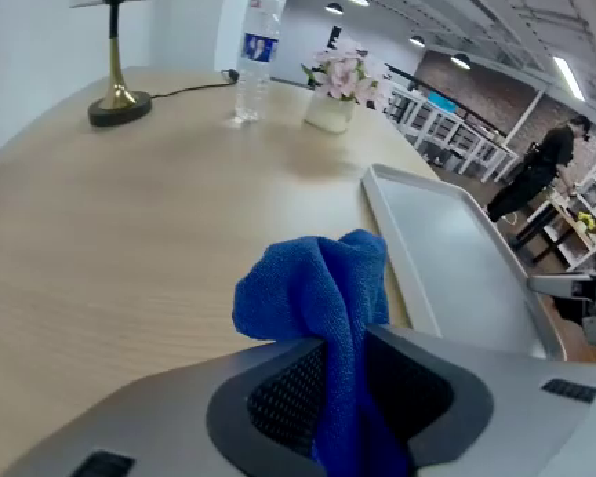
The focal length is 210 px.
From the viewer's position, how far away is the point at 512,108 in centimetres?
252.4

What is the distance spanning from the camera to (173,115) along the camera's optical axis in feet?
1.153

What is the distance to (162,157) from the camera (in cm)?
26.8

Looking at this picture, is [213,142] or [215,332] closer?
[215,332]

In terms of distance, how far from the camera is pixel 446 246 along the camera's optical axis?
25.4 centimetres

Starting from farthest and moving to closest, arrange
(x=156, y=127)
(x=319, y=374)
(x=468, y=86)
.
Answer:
(x=468, y=86)
(x=156, y=127)
(x=319, y=374)

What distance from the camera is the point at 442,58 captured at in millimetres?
3707

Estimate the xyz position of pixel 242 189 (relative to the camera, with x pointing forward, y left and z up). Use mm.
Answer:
(261, 71, 61)

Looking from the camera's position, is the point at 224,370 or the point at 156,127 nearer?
the point at 224,370

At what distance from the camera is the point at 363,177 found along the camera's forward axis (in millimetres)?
325

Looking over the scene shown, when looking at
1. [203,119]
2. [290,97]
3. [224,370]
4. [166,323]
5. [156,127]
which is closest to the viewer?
[224,370]

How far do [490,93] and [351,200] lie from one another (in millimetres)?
6024

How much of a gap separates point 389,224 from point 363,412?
20.6 cm

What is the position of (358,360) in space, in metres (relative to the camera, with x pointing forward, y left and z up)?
(0.096, -0.029, -0.064)

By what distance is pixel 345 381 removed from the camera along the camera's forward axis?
0.092 m

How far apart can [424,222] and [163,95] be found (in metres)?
0.613

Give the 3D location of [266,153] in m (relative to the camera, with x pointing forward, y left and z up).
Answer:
(0.325, 0.053, 0.136)

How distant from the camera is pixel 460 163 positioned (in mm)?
2646

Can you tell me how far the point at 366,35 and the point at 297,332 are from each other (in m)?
6.211

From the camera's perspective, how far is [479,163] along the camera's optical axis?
10.037 feet

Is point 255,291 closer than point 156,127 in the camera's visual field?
Yes

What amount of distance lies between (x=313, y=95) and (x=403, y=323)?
0.465m

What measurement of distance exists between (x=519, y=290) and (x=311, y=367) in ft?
1.236
